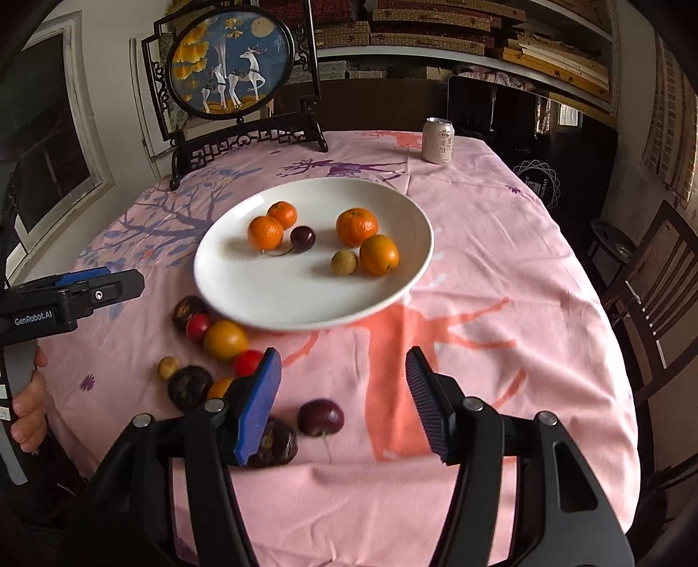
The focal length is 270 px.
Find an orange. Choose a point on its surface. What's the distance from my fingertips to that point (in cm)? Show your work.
Where the fingertips would meet: pixel (347, 358), depth ~ 12.9 cm
Orange: pixel (379, 254), depth ~ 24.1 cm
Ahead = object depth - fingertip depth = 24.1 - 12.9 = 11.2 cm
Right of the fingertips ~ 3.0 cm
Down from the fingertips ~ -6.4 cm
Straight-line distance = sqrt(ahead**2 + right**2 + down**2) = sqrt(11.2**2 + 3.0**2 + (-6.4)**2) = 13.2 cm
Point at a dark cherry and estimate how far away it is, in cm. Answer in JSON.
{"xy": [321, 418], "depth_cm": 15.5}
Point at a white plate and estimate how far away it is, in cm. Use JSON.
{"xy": [292, 292], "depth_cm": 25.3}
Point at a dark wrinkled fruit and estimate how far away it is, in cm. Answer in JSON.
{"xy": [187, 386], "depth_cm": 17.0}
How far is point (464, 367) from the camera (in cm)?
19.0
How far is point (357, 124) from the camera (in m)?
1.10
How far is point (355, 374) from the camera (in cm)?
19.7
